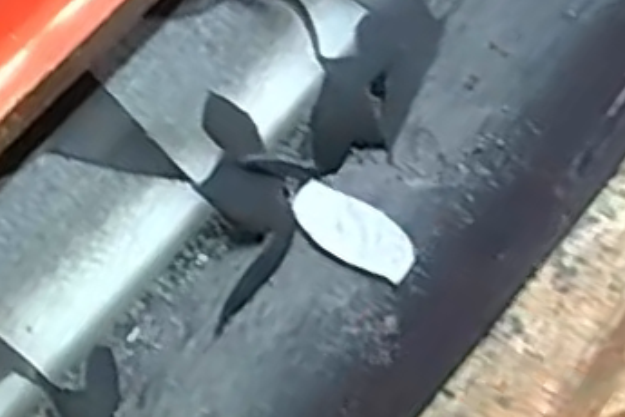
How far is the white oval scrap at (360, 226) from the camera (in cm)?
53.2
